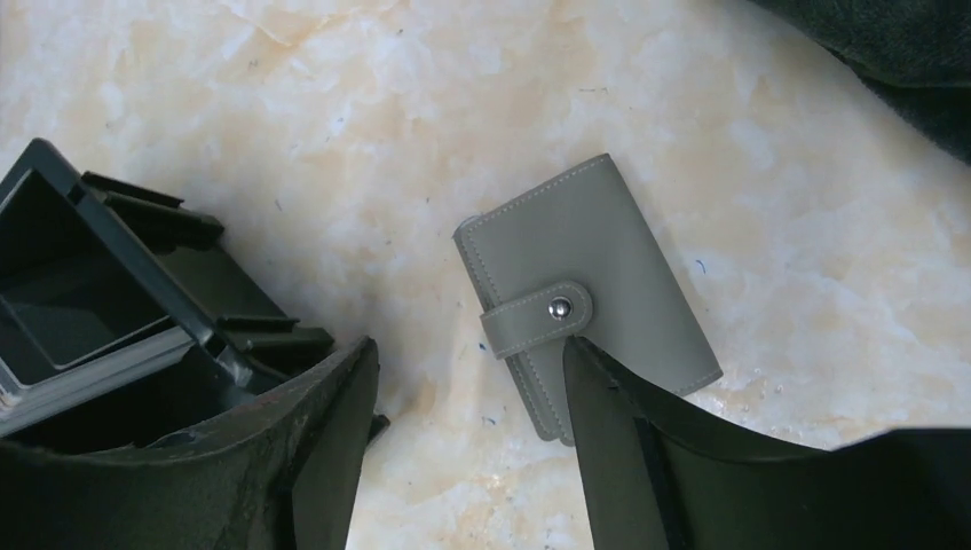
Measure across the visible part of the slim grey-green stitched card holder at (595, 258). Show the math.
True size ~ 8.2 cm
Edges: (492, 350), (667, 262)
Size in pixels = sqrt((667 - 492)**2 + (350 - 262)**2) = 196 px
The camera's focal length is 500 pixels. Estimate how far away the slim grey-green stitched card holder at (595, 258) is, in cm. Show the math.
Depth = focal length * true size / size in pixels = 500 * 8.2 / 196 = 20.9 cm
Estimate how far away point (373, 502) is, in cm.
23.8
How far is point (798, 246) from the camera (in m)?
0.207
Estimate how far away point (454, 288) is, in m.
0.238
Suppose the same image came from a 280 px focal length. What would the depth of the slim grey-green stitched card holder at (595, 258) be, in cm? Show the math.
Depth = focal length * true size / size in pixels = 280 * 8.2 / 196 = 11.7 cm
